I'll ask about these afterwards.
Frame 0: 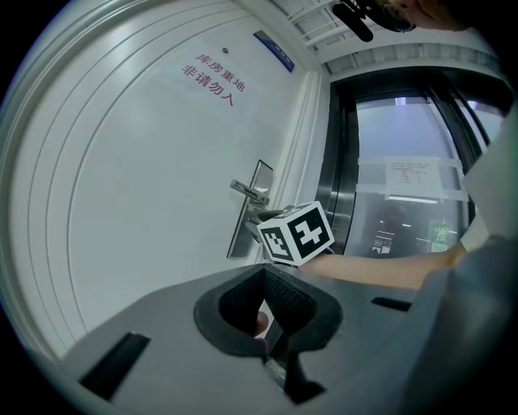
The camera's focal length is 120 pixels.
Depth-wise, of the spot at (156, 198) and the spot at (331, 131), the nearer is the spot at (156, 198).
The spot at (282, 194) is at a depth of 0.439 meters.
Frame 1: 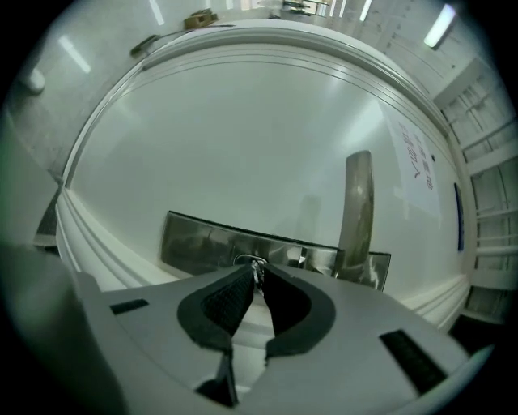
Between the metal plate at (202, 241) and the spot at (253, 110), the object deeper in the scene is the spot at (253, 110).
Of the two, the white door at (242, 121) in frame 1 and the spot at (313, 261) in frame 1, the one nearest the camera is the spot at (313, 261) in frame 1.
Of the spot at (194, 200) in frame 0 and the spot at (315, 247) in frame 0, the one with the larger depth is the spot at (194, 200) in frame 0.
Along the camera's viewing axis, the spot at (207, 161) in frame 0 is 0.290 meters out.
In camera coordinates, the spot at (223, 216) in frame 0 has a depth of 0.334 meters.
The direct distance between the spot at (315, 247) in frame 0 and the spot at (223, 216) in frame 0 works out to 0.259 meters.
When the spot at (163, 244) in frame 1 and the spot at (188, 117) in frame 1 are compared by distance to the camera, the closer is the spot at (163, 244) in frame 1.
